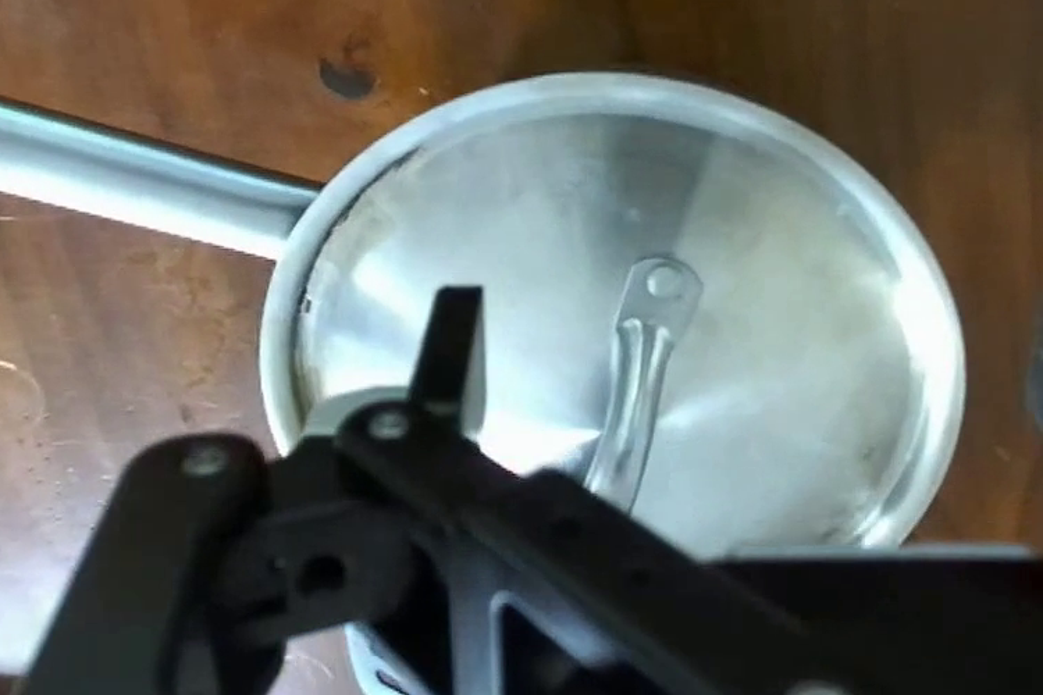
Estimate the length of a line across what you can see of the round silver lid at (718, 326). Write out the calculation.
Physical size ≈ 18.1 cm
Edges: (308, 215), (962, 392)
Apparent size = √((962 − 308)² + (392 − 215)²) = 678 px
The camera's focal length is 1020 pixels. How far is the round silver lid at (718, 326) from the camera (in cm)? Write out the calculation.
Distance from the camera = focal length × physical size / apparent size = 1020 × 18.1 / 678 = 27.2 cm
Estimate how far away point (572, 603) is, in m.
0.08
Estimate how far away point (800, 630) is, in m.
0.07
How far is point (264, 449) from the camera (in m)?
0.40
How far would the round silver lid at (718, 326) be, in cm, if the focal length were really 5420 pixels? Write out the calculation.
Distance from the camera = focal length × physical size / apparent size = 5420 × 18.1 / 678 = 144.7 cm
